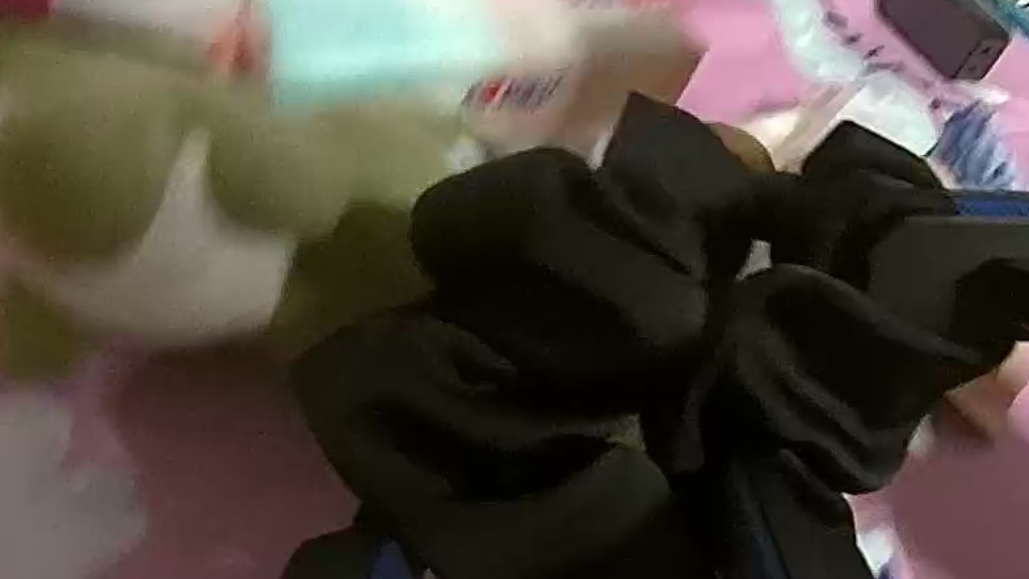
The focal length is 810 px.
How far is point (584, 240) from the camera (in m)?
0.105
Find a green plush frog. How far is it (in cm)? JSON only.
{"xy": [148, 197], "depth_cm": 10.4}
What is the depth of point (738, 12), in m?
0.349
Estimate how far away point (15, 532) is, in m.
0.125
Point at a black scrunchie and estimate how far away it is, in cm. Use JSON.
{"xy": [536, 423], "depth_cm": 9.9}
